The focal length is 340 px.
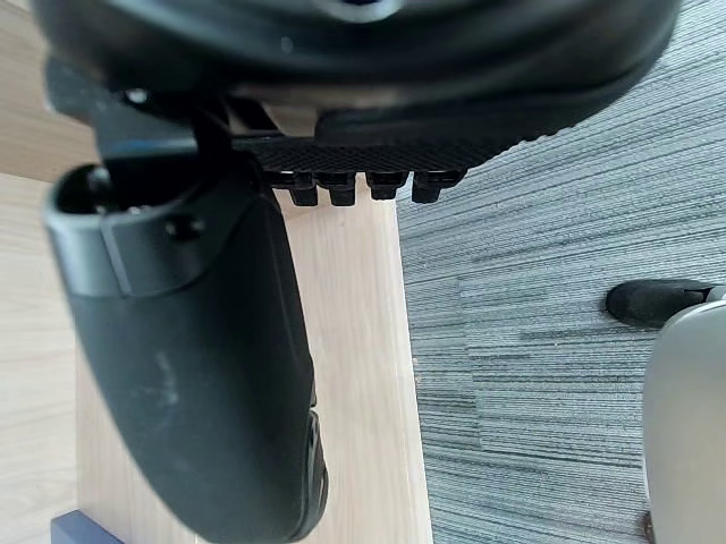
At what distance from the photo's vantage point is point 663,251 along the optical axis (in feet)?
1.582

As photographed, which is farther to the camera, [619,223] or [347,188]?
[619,223]

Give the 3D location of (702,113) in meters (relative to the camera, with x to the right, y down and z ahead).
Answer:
(0.462, -0.225, 0.461)

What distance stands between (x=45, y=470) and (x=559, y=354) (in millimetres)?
778

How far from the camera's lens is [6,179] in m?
0.466

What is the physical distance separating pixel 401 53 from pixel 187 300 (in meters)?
0.043

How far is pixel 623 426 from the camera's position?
0.498 metres

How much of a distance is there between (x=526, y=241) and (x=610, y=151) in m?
0.178

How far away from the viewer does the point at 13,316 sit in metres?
0.460

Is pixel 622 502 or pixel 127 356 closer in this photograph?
pixel 127 356

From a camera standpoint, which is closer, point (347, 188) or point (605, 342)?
point (347, 188)

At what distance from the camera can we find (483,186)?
633mm

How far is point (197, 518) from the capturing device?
0.064m

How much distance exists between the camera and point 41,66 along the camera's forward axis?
1.006 ft

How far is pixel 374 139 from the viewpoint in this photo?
6.2 cm

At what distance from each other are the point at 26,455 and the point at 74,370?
0.394 feet

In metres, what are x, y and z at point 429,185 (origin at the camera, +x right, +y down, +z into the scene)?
(0.022, -0.033, 0.122)
